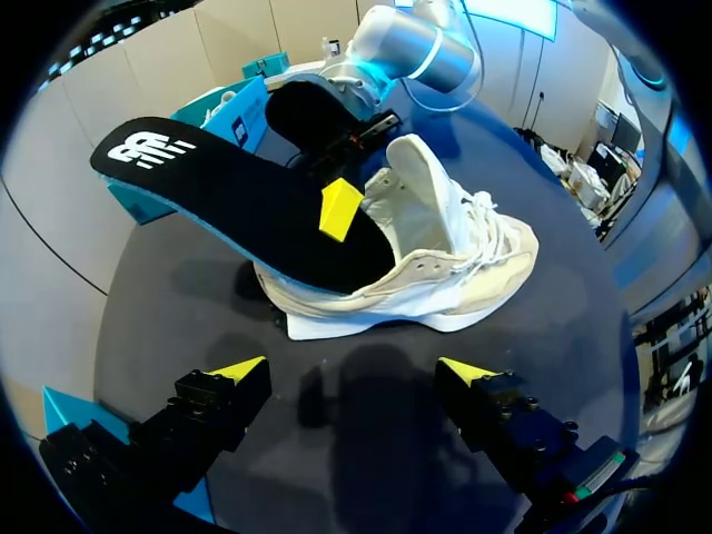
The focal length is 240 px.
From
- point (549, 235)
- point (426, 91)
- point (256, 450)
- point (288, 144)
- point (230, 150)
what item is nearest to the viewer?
point (230, 150)

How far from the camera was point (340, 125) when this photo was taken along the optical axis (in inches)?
7.23

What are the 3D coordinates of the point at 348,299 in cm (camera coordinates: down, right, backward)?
(1.8, -0.3, -15.7)

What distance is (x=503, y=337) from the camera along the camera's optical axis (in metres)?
0.21

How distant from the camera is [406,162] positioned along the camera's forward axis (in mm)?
141

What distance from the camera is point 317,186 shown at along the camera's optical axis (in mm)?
159

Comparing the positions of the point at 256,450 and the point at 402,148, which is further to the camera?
the point at 256,450

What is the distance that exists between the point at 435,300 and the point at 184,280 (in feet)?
1.08

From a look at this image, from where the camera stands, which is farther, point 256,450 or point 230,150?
point 256,450

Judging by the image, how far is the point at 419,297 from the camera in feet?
0.56

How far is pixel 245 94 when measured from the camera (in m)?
0.35

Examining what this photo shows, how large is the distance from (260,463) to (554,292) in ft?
1.29

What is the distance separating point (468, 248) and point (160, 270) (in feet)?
1.40

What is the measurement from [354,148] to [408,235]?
91 millimetres

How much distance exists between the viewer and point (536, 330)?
0.663 ft

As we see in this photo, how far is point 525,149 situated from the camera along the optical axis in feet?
1.24

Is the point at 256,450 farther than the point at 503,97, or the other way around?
the point at 503,97

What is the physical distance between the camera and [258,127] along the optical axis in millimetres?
434

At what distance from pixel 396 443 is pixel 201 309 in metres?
0.27

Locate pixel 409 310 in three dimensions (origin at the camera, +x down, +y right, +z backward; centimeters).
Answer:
(3.0, 4.5, -18.1)

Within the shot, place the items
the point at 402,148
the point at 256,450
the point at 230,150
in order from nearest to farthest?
the point at 230,150, the point at 402,148, the point at 256,450

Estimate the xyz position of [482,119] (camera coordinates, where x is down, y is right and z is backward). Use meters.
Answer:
(-0.400, 0.336, -0.449)

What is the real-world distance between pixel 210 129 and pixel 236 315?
0.28 m
